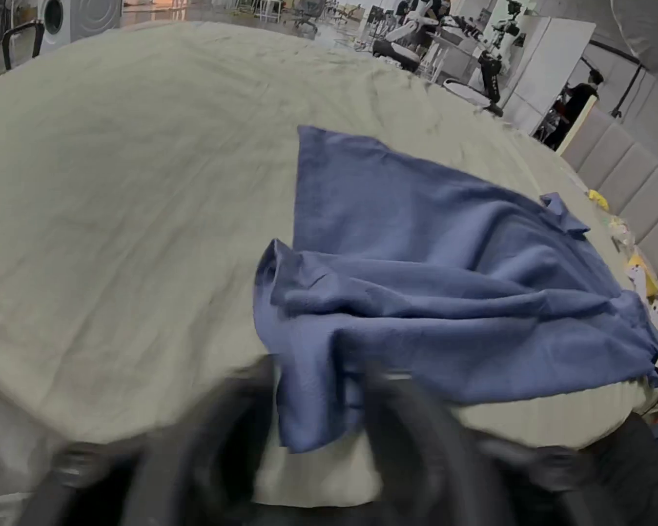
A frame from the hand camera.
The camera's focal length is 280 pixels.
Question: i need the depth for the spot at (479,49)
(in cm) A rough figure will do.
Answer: 200 cm

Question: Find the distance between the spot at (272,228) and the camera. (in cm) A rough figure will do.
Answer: 20 cm

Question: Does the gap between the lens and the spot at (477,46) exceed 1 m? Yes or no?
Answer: yes

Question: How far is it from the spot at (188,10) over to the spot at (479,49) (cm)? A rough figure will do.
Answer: 541 cm

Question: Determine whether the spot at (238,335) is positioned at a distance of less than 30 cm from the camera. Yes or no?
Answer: yes

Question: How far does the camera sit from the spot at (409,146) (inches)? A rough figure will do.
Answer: 14 in

